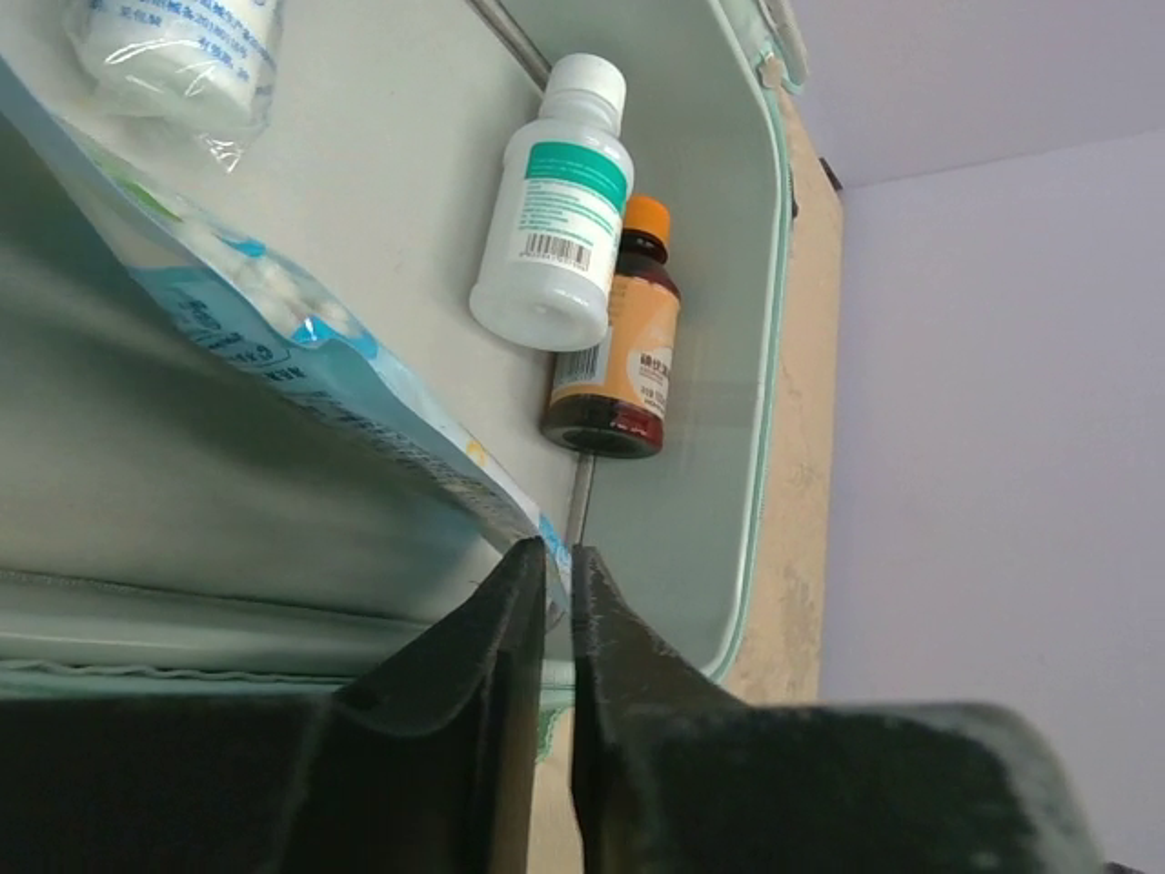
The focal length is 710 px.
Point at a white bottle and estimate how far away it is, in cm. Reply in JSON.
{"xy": [539, 292], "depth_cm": 21.6}
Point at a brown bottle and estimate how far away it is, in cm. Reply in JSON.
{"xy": [608, 396], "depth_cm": 24.9}
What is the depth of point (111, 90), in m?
0.129
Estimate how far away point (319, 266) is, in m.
0.189
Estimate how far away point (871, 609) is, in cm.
64.3
